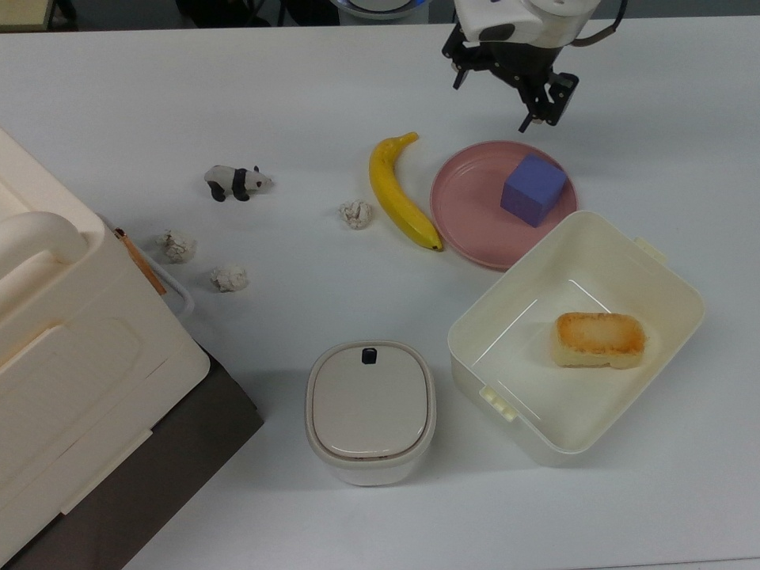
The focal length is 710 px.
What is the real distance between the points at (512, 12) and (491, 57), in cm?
12.4
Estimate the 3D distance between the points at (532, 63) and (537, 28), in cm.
6.3
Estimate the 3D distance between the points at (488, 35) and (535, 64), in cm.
7.9
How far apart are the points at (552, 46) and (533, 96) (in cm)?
9.4
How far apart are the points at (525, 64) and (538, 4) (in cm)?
8.7
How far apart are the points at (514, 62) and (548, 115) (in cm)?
9.5
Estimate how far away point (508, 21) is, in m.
0.625
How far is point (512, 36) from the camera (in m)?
0.645
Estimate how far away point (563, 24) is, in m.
0.630
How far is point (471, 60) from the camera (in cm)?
76.7
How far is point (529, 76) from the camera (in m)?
0.743
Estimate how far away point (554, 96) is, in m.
0.747
